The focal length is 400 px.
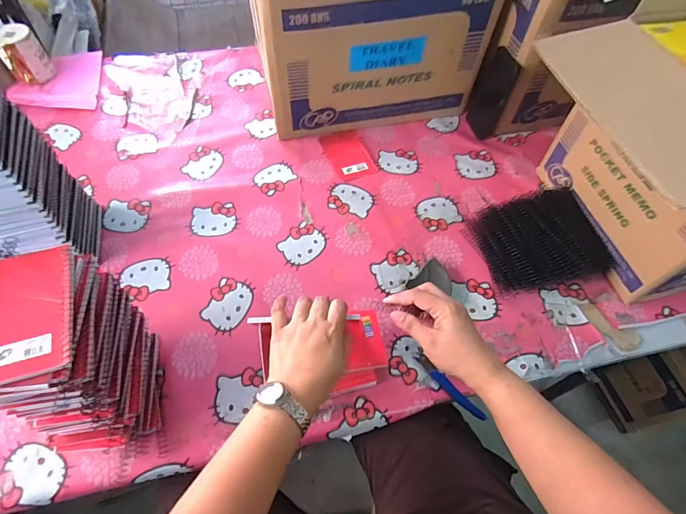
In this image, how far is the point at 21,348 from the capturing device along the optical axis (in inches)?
14.02

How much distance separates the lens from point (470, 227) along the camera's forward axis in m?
0.697

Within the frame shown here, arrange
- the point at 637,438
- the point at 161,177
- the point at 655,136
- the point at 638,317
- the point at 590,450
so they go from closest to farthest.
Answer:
the point at 590,450 < the point at 655,136 < the point at 638,317 < the point at 161,177 < the point at 637,438

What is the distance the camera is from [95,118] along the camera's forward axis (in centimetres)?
82.4

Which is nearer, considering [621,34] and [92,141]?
[621,34]

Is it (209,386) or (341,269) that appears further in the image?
(341,269)

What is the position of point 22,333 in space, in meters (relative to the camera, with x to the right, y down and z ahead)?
(-0.292, 0.069, 0.360)

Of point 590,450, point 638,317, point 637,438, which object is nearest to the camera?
point 590,450

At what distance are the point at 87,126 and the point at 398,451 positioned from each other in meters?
0.847

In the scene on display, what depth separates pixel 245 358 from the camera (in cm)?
57.3

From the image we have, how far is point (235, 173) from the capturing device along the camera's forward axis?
76.5cm

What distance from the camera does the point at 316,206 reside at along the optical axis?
0.724 metres

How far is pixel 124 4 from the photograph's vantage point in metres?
1.484

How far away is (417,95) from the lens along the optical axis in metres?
0.789

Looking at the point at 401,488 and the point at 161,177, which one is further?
the point at 161,177

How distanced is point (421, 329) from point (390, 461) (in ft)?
0.764

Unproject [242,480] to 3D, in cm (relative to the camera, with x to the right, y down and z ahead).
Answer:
(-8.5, 18.8, 33.3)

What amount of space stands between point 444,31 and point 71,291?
0.673 metres

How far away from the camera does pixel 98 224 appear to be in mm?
678

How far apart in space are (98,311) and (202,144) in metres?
0.481

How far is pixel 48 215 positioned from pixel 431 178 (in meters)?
0.620

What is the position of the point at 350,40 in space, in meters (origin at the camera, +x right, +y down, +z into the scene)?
(0.012, -0.359, 0.655)

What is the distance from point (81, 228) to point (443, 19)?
676 millimetres
